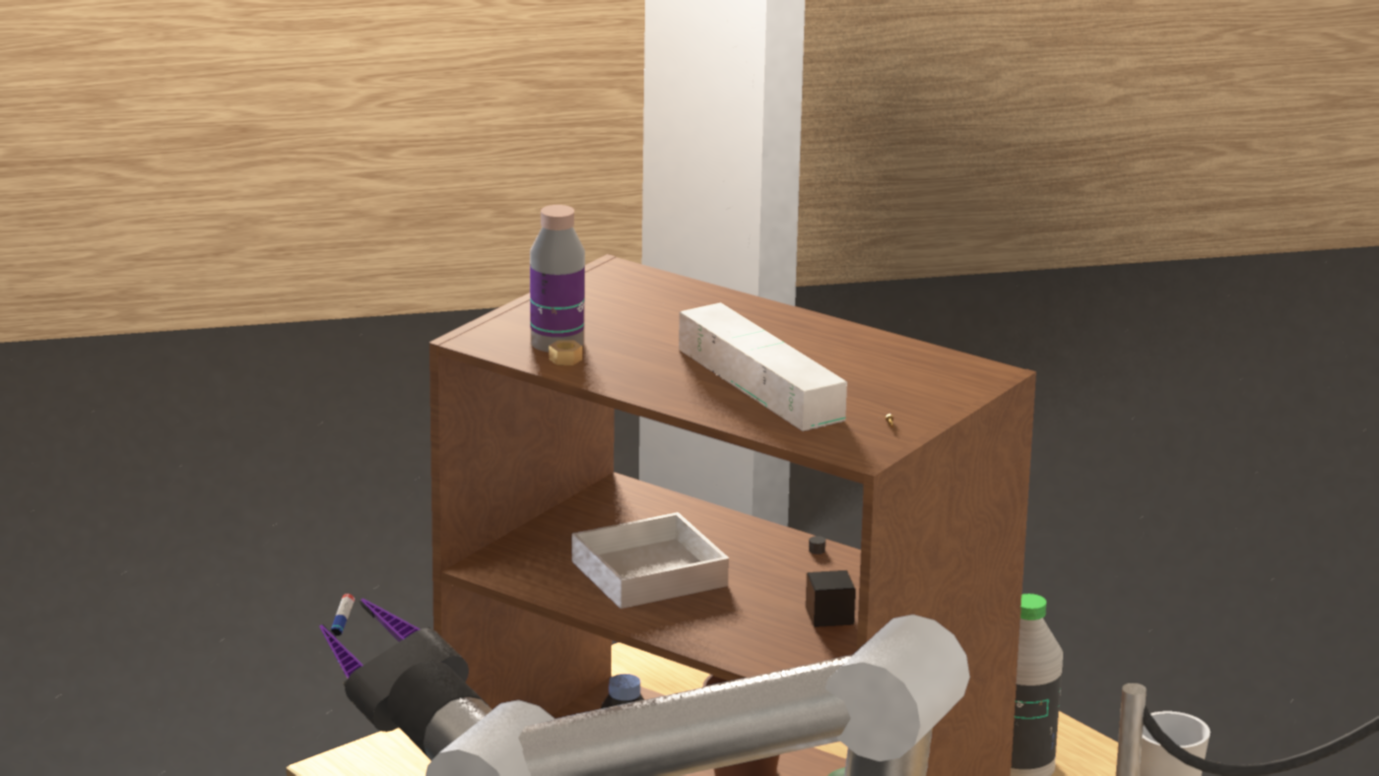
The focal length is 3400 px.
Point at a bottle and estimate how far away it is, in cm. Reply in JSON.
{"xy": [557, 281], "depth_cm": 304.1}
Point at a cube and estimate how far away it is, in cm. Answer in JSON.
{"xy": [830, 598], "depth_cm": 307.3}
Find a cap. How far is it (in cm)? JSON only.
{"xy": [817, 545], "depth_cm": 321.5}
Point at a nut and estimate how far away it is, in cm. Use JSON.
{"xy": [565, 353], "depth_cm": 303.8}
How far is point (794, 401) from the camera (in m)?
2.92
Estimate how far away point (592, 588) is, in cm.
314.7
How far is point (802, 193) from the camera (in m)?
6.76
